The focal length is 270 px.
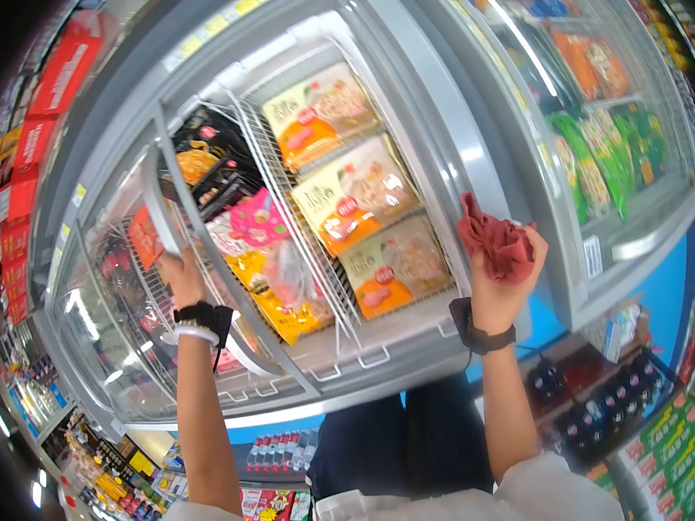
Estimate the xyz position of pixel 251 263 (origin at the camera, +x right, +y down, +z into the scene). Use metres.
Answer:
(-0.268, 0.007, 0.708)

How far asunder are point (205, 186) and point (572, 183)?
815 mm

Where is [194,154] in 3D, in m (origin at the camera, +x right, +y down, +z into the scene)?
(-0.358, -0.245, 0.508)

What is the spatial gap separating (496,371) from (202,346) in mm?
388

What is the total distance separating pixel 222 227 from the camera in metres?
0.59

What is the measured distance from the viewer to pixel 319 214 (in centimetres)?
59.8

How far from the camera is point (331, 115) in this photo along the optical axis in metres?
0.55

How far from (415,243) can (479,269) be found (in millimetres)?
361

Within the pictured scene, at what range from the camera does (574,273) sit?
1.028ft

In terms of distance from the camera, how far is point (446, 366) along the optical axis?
427 millimetres

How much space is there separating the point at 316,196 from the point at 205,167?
11.56 inches

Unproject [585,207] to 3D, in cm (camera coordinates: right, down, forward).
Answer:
(51.8, -12.5, 40.5)

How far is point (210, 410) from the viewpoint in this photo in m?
0.27

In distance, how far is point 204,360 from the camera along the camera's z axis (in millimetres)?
310

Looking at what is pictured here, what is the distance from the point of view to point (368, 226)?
1.967 ft

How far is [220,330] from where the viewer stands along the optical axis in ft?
1.24

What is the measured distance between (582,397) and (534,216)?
112.5 centimetres

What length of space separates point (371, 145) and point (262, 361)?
0.50 metres
